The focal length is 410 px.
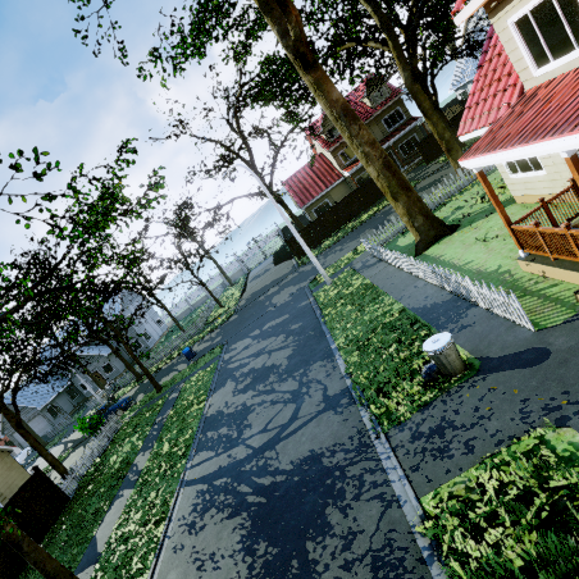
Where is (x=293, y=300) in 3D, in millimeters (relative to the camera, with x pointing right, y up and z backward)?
(174, -819, -26953)

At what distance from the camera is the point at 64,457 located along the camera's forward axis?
94.8 feet

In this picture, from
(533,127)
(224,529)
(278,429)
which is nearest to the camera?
(533,127)

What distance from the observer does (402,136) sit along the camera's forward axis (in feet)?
144

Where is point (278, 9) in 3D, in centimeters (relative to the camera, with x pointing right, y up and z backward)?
(-58, 1104, -1782)

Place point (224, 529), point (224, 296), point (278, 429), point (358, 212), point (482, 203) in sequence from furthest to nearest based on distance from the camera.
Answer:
point (224, 296) > point (358, 212) > point (482, 203) > point (278, 429) > point (224, 529)

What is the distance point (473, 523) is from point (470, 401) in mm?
2846

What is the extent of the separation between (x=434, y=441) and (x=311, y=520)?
9.92 ft

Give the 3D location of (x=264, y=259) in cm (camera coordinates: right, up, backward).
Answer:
(-397, 418, -6139)

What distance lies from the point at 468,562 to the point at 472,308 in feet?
24.6

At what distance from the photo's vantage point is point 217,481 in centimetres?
1208

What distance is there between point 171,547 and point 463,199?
66.0ft

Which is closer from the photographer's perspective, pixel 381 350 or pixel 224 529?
pixel 224 529

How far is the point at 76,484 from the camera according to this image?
19397 millimetres

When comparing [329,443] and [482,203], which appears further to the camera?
[482,203]

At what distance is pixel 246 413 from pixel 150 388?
1921 cm

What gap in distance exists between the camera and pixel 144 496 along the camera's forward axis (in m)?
14.0

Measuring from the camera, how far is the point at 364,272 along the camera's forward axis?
22.0 m

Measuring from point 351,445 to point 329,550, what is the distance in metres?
2.84

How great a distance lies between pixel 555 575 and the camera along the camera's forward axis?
4.96 metres

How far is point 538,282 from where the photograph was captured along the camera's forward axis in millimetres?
11133

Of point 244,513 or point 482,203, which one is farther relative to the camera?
point 482,203

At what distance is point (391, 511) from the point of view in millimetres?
7407
